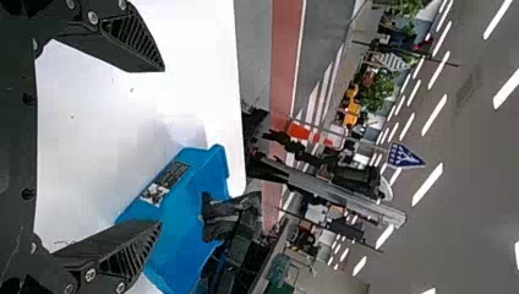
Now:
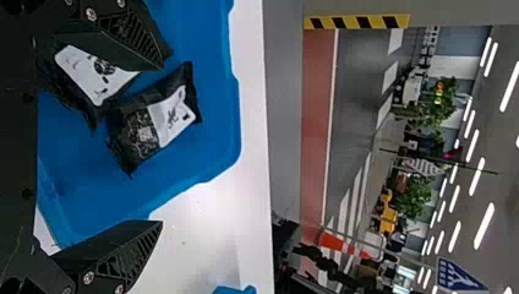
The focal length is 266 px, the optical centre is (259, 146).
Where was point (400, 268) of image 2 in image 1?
[356, 156]
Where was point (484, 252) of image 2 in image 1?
[429, 138]
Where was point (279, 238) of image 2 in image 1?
[249, 124]
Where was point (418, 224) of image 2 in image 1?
[377, 117]
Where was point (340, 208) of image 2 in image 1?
[309, 101]
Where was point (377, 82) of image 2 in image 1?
out of view
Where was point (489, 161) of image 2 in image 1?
[453, 54]
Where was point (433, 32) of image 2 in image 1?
out of view
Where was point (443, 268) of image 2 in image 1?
[394, 150]
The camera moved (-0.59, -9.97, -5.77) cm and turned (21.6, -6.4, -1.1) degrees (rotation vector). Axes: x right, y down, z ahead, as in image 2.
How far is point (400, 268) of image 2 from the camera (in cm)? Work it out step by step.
Same point in image 1: (356, 156)
Lens distortion: small
With the camera's turn undone = (356, 156) rotated by (-21.6, 6.4, 1.1) degrees = (402, 269)
Disparity in x = 402 - 400 = 2 px, too small to triangulate
Depth ≈ 889.3 cm
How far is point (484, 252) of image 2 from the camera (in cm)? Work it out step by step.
Same point in image 1: (429, 138)
Lens distortion: small
With the camera's turn undone = (429, 138) rotated by (-21.6, 6.4, 1.1) degrees = (488, 251)
Disparity in x = 488 - 484 = 4 px, too small to triangulate
Depth ≈ 561.8 cm
